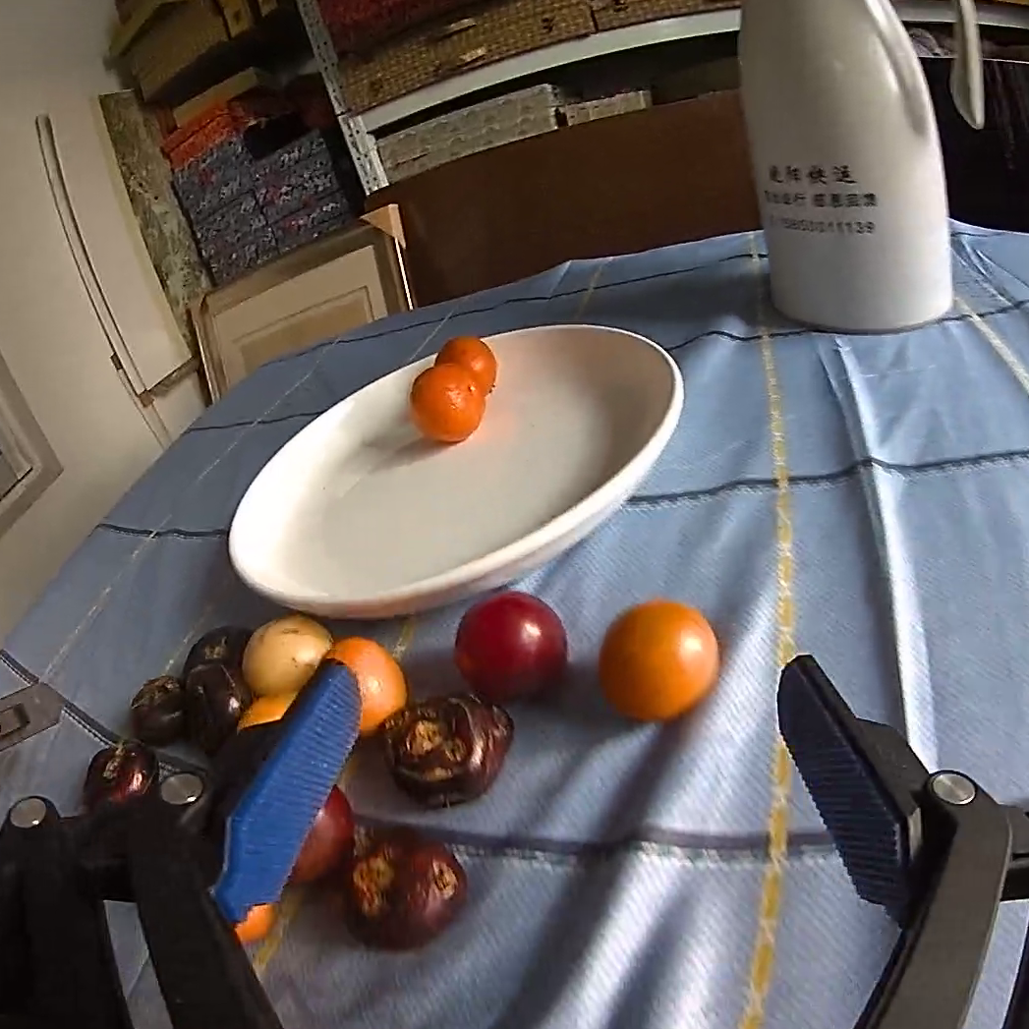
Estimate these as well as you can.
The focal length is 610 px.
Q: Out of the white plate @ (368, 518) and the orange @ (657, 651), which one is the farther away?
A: white plate
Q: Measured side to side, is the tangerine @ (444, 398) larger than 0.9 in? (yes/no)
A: yes
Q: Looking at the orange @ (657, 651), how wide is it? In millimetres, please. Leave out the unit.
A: 37
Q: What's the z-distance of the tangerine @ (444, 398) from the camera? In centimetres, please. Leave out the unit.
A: 34.3
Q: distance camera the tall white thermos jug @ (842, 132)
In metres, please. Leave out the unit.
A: 0.287
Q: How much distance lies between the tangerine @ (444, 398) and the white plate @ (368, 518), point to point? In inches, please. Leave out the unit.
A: 3.2
